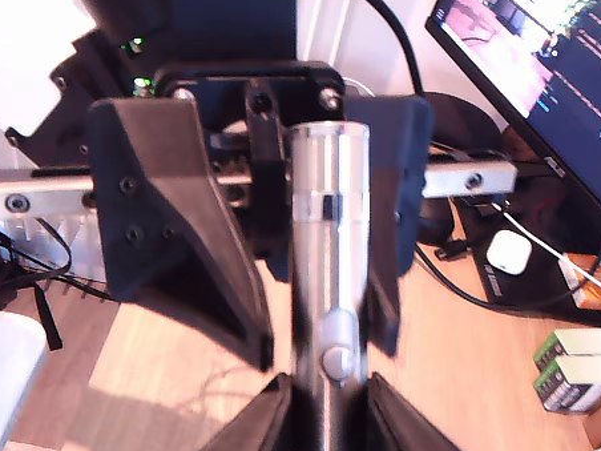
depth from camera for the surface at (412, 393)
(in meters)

0.576 meters

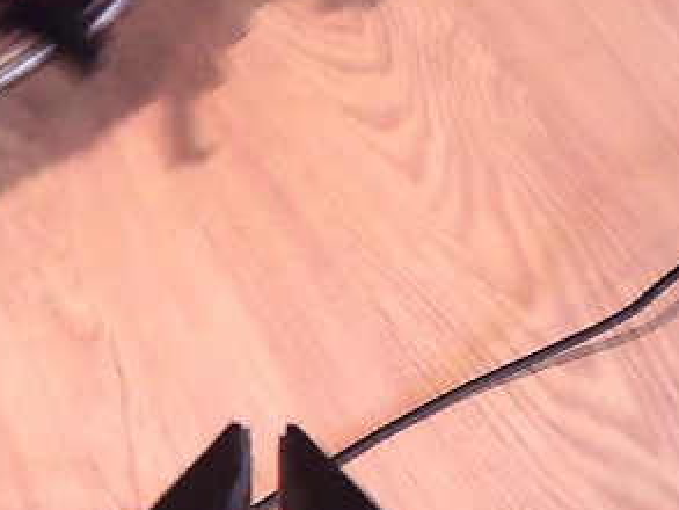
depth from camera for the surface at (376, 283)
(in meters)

0.455 meters

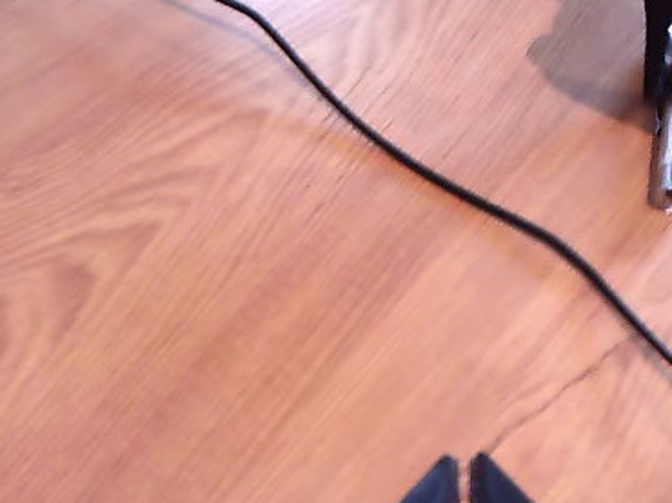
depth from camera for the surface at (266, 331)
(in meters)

0.306 meters

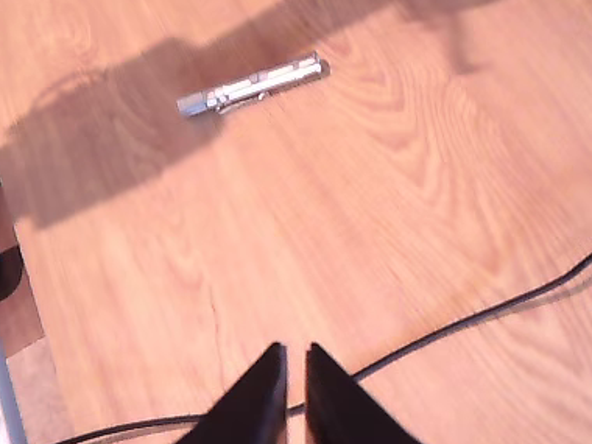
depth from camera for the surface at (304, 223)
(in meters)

0.473 meters

